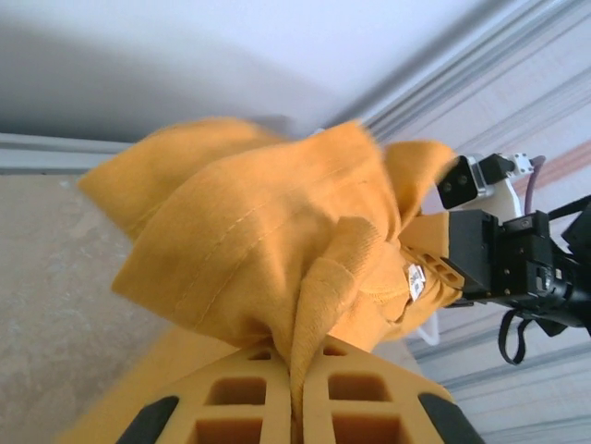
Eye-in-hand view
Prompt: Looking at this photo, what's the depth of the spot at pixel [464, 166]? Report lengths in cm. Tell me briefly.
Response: I'd say 31.3 cm.

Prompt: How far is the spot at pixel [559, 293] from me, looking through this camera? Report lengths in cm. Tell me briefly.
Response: About 27.1 cm from the camera.

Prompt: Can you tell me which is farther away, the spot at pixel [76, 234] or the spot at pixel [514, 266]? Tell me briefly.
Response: The spot at pixel [76, 234] is further.

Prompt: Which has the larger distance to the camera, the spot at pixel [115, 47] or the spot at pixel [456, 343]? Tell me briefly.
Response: The spot at pixel [456, 343] is farther.

